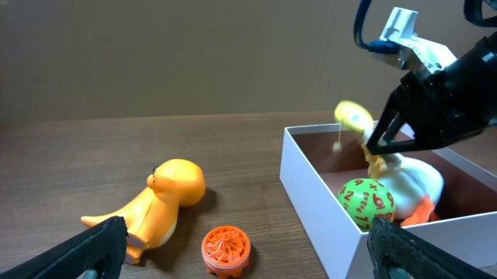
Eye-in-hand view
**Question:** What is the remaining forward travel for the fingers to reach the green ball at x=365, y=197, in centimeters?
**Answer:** 15.4cm.

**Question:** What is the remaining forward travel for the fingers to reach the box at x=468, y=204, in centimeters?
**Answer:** 16.1cm.

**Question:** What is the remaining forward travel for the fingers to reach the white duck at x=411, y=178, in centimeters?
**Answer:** 18.2cm.

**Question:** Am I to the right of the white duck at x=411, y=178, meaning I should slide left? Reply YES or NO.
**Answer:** NO

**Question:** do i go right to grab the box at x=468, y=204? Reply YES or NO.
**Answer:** YES

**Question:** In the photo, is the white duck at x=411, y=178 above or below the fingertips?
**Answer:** In the photo, the white duck at x=411, y=178 is above the fingertips.

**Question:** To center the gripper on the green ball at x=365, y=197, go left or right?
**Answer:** The answer is right.

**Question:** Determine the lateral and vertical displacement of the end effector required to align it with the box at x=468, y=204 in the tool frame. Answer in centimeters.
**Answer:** Move 26.0cm right and 12.7cm down.

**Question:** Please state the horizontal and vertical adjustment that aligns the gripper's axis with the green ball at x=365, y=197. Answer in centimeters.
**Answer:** Move the gripper 13.0cm right and 10.9cm down.

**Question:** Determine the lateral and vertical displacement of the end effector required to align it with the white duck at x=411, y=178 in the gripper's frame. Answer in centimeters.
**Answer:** The gripper should go 19.8cm right and 10.4cm down.

